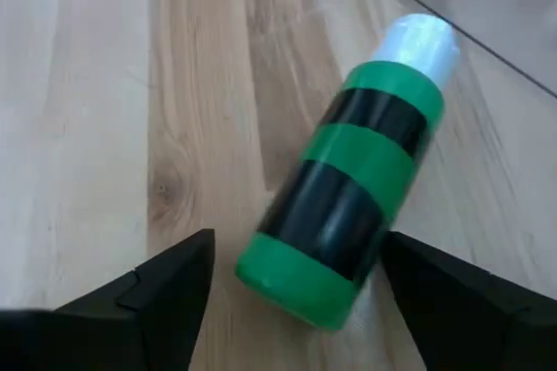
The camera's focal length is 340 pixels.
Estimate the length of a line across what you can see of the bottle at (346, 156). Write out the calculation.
Physical size ≈ 3.2 cm
Edges: (311, 139), (408, 187)
Size in the image = sqrt((408 - 311)^2 + (187 - 139)^2) = 108 px
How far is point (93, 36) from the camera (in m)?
0.145
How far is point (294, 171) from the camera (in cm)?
10.1
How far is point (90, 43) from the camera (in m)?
0.144
